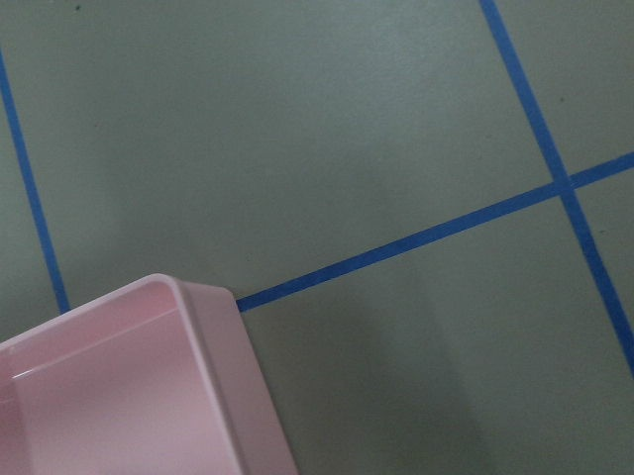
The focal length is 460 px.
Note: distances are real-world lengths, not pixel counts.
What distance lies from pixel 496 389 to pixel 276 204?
0.20 metres

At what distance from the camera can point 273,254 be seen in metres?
0.34

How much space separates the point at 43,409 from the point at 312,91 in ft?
1.05

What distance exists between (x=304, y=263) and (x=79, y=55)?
0.26m

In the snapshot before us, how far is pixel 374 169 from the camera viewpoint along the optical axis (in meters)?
0.34

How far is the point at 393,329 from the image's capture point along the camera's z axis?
12.80 inches

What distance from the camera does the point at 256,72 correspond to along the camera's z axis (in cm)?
35.7

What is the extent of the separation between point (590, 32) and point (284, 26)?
226mm

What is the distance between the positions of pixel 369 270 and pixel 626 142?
20.0cm

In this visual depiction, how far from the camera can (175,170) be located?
1.171ft

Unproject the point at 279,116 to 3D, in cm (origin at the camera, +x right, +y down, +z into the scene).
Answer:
(-2.9, -9.2, 35.1)

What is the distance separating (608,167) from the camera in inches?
12.52

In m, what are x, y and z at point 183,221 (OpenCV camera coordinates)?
(-0.103, -0.011, 0.352)

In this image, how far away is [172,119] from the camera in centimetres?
36.2

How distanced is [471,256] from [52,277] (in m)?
0.32

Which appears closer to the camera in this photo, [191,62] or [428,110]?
[428,110]

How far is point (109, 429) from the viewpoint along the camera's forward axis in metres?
0.34

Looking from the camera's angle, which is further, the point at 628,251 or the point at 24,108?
the point at 24,108

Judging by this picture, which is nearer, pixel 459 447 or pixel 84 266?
pixel 459 447

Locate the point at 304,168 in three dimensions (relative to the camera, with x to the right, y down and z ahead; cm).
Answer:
(-0.9, -5.1, 34.4)

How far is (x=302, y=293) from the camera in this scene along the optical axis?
33.5 centimetres
